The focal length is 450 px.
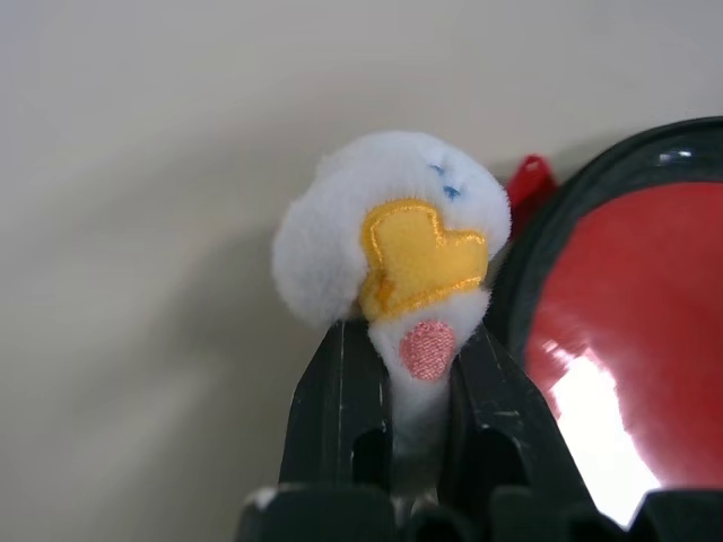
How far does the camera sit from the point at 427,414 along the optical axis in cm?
6.9

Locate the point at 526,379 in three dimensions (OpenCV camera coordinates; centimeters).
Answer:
(2.5, 1.6, 6.8)

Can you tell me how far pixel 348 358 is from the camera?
0.069m

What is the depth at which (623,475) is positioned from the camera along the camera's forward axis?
11.6 centimetres

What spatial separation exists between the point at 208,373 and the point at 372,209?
6.5 cm

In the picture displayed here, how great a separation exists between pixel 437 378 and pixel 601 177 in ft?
0.310

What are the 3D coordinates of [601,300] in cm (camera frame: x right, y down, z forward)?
(6.9, 0.8, 12.9)

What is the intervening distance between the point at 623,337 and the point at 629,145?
0.189 feet

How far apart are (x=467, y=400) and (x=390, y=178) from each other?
37 mm

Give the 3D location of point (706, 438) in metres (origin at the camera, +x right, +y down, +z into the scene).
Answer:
(0.094, 0.046, 0.121)

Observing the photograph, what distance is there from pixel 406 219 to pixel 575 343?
0.079 m

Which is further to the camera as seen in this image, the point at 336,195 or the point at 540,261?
the point at 540,261

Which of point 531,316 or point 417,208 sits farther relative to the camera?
point 531,316

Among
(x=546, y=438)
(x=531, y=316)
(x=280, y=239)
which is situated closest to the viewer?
(x=546, y=438)

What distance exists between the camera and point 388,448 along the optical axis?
62mm

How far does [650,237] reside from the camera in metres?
0.135

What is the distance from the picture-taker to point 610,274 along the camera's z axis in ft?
0.430

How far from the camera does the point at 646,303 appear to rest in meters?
0.131

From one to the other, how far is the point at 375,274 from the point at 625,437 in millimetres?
94

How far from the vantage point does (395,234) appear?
0.072 m

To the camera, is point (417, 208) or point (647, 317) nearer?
point (417, 208)

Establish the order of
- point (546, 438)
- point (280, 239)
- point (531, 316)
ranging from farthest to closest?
point (531, 316) → point (280, 239) → point (546, 438)

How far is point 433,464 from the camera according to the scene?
72 millimetres
